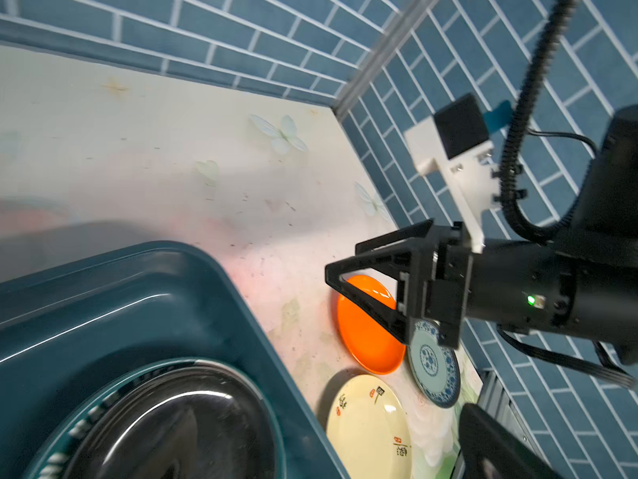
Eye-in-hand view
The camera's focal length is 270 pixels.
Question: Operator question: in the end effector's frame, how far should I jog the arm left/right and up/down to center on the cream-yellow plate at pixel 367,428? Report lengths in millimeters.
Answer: The in-plane displacement from the gripper axis to the cream-yellow plate at pixel 367,428 amounts to 60 mm right and 268 mm down.

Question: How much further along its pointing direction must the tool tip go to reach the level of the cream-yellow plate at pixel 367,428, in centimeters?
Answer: About 17.3 cm.

